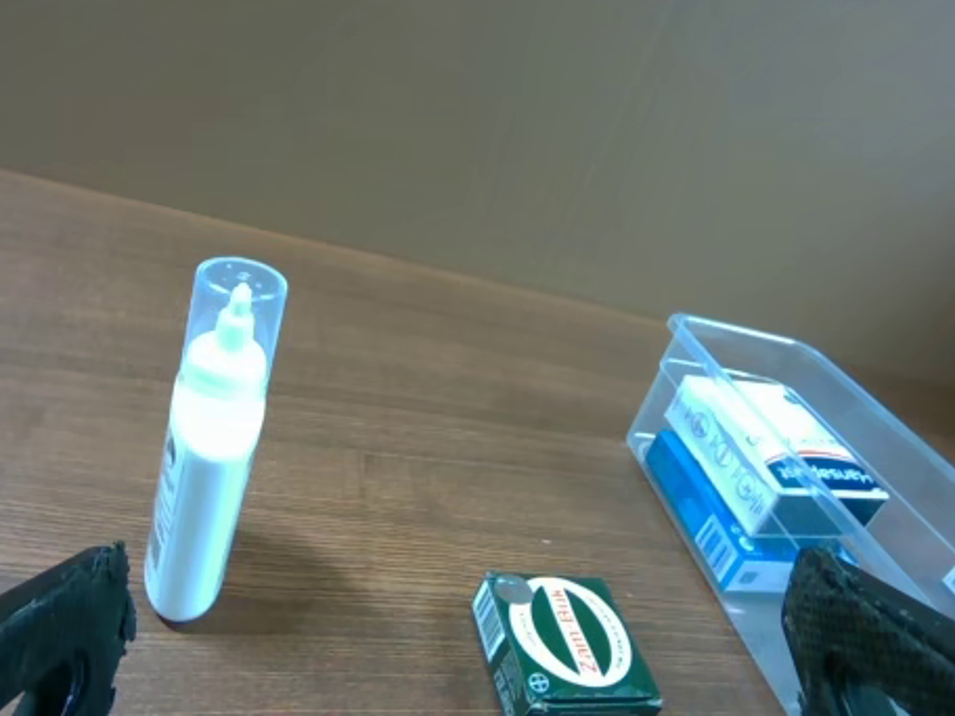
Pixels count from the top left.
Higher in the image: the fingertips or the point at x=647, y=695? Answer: In the image, the fingertips appear higher than the point at x=647, y=695.
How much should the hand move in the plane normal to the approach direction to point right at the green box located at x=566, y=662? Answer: You'd move 1.7 in right and 6.5 in down.
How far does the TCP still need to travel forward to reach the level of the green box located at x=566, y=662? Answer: About 4.6 in.
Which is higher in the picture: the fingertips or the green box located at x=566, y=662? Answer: The fingertips are higher in the picture.
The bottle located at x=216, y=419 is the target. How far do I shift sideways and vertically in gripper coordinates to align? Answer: It's 3.1 in left and 1.8 in down.
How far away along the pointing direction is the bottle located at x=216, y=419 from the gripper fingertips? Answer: 4.5 in more.
